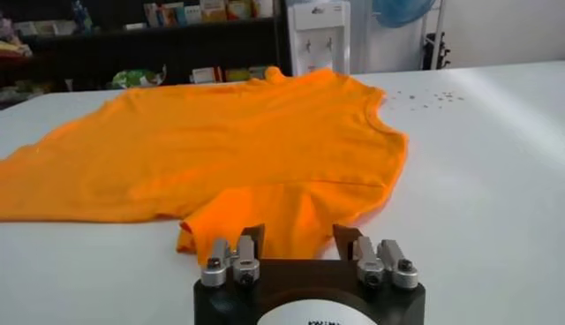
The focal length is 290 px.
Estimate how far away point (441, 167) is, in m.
0.30
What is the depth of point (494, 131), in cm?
35.4
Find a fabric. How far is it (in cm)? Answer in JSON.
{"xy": [274, 151], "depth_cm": 36.2}
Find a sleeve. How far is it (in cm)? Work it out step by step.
Position in the image: (298, 209)
Edge pixels: (181, 226), (358, 217)
Size in the image = √((358 − 181)² + (226 − 217)²) = 177 px
Physical size ≈ 14.9 cm
Distance from the camera = focal length × physical size ÷ size in the image = 290 × 14.9 ÷ 177 = 24.4 cm
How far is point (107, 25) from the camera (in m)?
1.89
